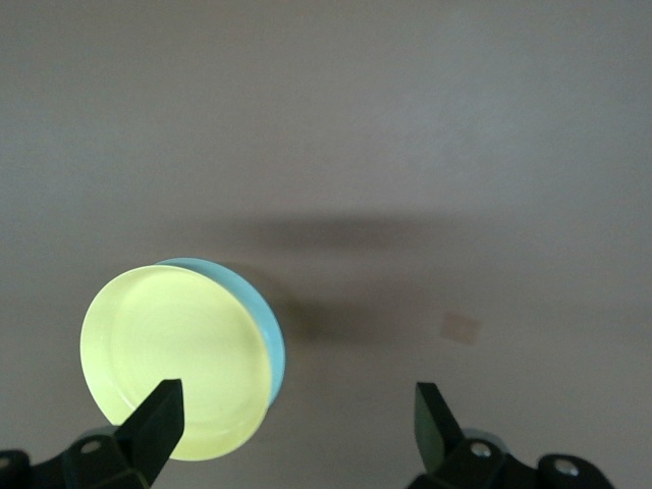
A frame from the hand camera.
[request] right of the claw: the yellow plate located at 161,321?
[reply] No.
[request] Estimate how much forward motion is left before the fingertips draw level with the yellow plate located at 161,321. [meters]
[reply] 0.195
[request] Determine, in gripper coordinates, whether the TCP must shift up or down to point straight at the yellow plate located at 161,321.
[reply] down
